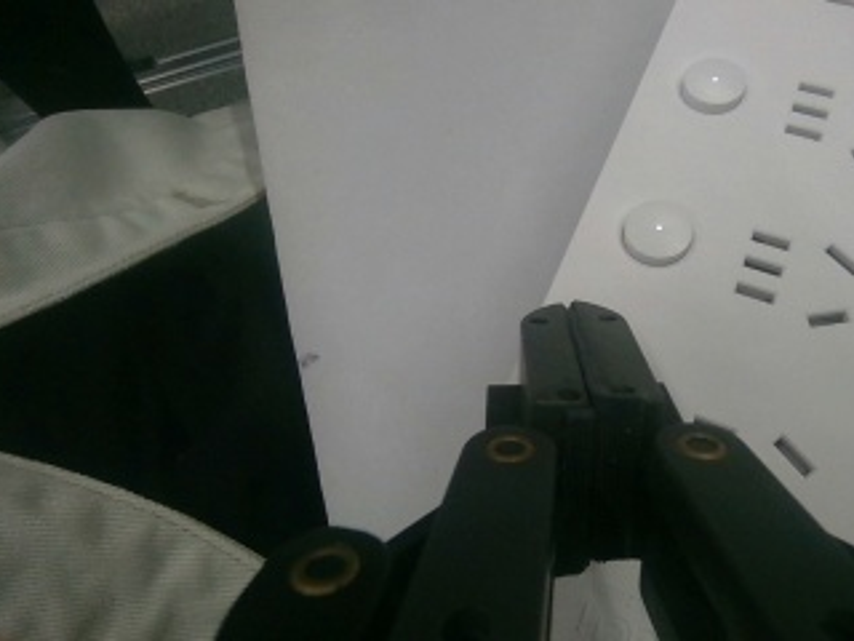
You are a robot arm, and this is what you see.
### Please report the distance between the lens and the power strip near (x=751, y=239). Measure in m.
~0.121 m

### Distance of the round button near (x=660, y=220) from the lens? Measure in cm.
~12.3 cm

